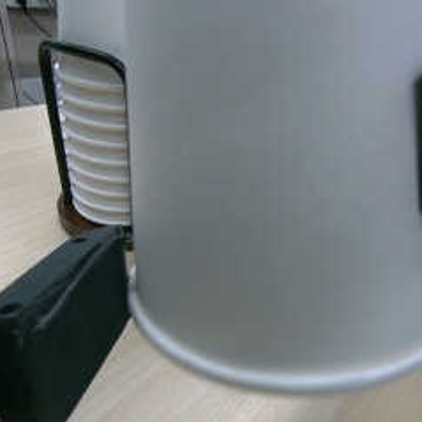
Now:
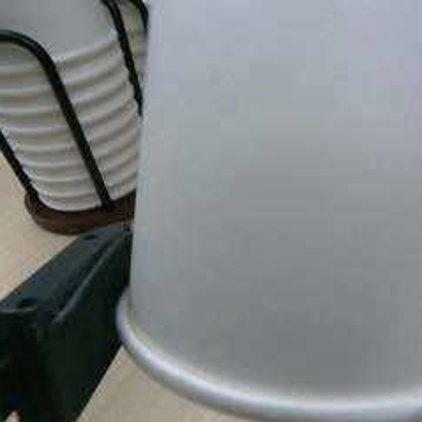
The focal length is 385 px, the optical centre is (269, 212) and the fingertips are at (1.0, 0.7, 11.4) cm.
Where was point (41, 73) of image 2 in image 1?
[121, 95]
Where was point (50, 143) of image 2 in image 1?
[104, 157]
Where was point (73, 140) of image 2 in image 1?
[126, 160]
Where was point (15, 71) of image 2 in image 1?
[97, 87]
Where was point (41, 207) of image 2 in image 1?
[72, 212]
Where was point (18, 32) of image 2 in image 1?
[114, 57]
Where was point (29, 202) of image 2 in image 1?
[61, 203]
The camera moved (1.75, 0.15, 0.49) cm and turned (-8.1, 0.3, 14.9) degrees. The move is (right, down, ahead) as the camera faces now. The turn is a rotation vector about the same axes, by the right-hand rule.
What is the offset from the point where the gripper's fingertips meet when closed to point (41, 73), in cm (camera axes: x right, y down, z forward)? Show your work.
In image 1: (121, 95)
Lens distortion: small
With the camera's turn undone = (121, 95) rotated by (8.1, -0.3, -14.9) degrees = (78, 78)
Shift in x = 78 - 41 = 37 px
Pixels from centre = 78 - 269 = -191 px
Depth = (focal length × move right - pixels from centre × move ahead) / shift = (385 × 1.75 - (-191) × 0.49) / 37 = (673.75 - (-93.59)) / 37 = 767.34 / 37 = 20.7 cm
Right of the camera ≈ -12.4 cm
Down from the camera ≈ -7.6 cm
From the fingertips = (right, down, depth) - fingertips = (-12.4, -7.6, 20.7) - (1.0, 0.7, 11.4) = (-13.4, -8.3, 9.3) cm
Would the fingertips close on that exact spot? no
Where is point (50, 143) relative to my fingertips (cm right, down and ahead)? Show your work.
In image 1: (104, 157)
Lens distortion: small
With the camera's turn undone = (104, 157) rotated by (8.1, -0.3, -14.9) degrees = (82, 147)
Shift in x = 82 - 50 = 32 px
Pixels from centre = 82 - 269 = -187 px
Depth = (focal length × move right - pixels from centre × move ahead) / shift = (385 × 1.75 - (-187) × 0.49) / 32 = (673.75 - (-91.63)) / 32 = 765.38 / 32 = 23.9 cm
Right of the camera ≈ -13.8 cm
Down from the camera ≈ -4.3 cm
From the fingertips = (right, down, depth) - fingertips = (-13.8, -4.3, 23.9) - (1.0, 0.7, 11.4) = (-14.8, -5.0, 12.5) cm
Would the fingertips close on that exact spot? no
